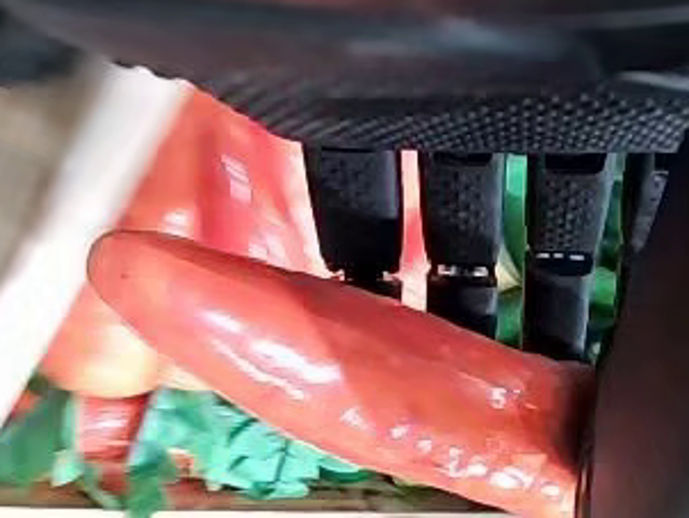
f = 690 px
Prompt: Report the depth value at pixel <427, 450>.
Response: Roughly 3.9 inches from the viewpoint.

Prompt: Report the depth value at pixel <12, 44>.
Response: Roughly 8.2 inches from the viewpoint.

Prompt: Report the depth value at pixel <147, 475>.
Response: Roughly 9.9 inches from the viewpoint.

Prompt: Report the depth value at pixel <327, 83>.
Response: Roughly 2.7 inches from the viewpoint.

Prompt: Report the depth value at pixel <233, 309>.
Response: Roughly 4.3 inches from the viewpoint.

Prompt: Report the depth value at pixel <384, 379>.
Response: Roughly 4.1 inches from the viewpoint.

